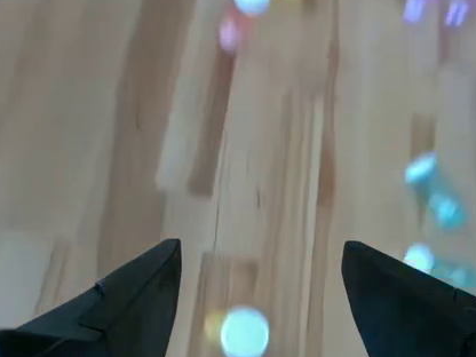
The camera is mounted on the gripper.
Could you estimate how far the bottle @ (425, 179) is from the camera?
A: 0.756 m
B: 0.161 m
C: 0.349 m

C

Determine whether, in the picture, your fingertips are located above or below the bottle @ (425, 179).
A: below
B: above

A

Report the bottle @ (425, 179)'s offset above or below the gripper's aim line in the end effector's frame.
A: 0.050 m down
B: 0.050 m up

A

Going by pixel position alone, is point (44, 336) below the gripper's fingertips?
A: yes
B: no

A

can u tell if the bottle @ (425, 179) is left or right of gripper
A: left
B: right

B

